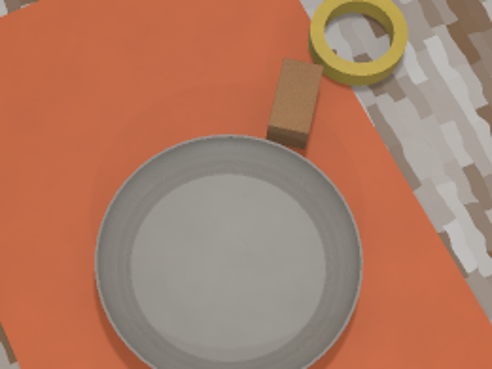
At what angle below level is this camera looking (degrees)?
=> 69
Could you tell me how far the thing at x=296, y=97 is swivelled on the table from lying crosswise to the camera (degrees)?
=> 78
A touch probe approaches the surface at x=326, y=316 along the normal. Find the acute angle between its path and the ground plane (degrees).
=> 59
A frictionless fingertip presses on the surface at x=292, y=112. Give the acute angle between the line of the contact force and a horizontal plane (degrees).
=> 90
